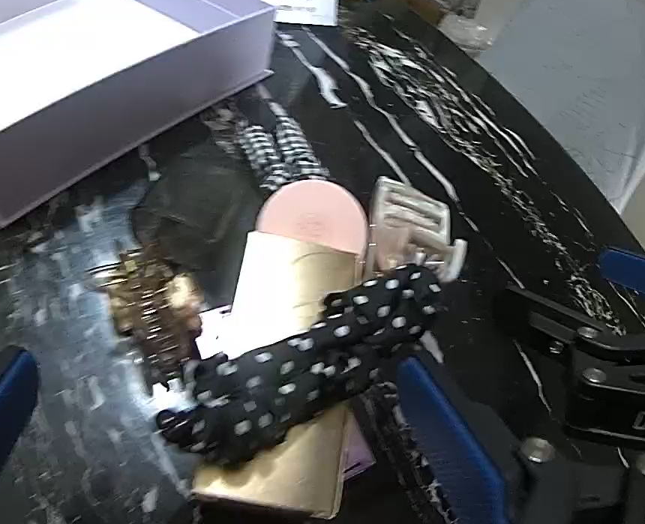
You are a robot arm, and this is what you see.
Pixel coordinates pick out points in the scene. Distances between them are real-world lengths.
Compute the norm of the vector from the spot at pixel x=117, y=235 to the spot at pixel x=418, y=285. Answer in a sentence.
Between the spot at pixel x=117, y=235 and the spot at pixel x=418, y=285, the distance is 0.155 meters.
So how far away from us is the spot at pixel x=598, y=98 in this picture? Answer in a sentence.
The spot at pixel x=598, y=98 lies at roughly 0.745 meters from the camera.
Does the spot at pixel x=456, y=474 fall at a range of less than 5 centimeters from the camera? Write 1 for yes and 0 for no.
0
